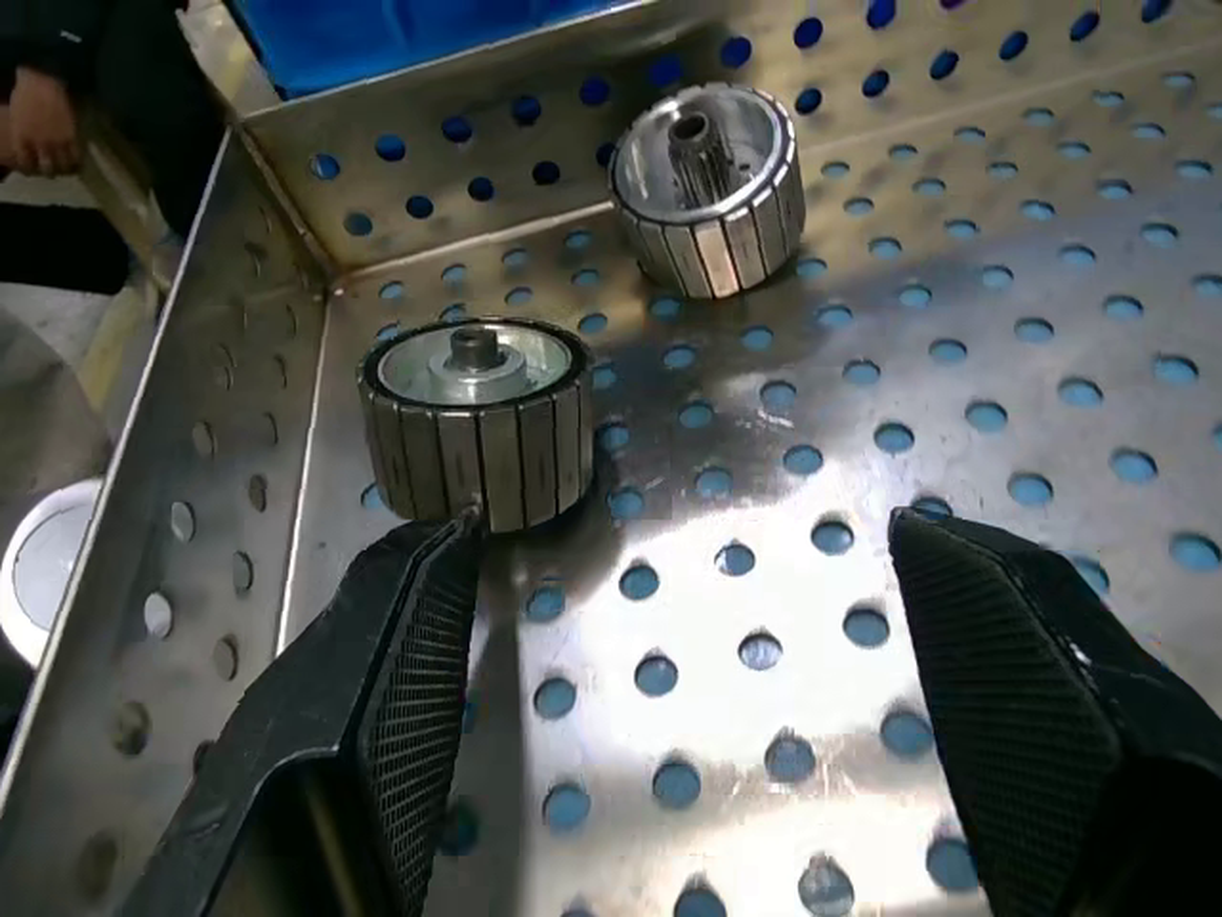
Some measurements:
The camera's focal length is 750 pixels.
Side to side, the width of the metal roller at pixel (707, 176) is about 1.3 in.
